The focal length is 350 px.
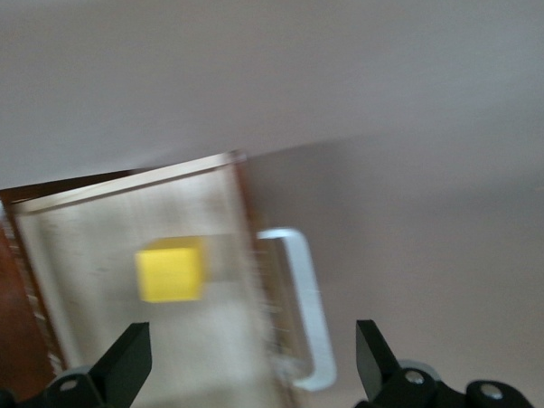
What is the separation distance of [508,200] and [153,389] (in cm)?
46.8

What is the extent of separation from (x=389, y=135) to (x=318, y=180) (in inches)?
4.03

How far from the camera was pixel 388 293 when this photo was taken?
0.464 metres

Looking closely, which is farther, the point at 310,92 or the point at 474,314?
the point at 474,314

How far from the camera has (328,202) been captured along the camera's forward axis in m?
0.450

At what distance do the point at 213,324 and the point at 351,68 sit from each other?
0.330 meters

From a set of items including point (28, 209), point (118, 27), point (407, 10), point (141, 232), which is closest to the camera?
point (28, 209)

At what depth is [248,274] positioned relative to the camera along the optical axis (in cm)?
33.7

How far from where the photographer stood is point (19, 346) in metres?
0.298

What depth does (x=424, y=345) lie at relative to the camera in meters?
0.471

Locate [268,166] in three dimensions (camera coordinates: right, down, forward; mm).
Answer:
(-4, -48, 450)

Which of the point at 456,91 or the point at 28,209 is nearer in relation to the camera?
the point at 28,209

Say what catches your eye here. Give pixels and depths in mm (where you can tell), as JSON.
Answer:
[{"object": "handle", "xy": [302, 308]}, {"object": "block", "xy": [170, 269], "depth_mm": 296}]

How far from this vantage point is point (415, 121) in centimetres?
41.9

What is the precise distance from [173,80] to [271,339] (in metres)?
0.329

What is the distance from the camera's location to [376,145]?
1.410 feet

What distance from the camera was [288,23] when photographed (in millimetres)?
415

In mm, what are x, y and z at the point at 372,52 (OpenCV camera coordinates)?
(120, -181, 410)
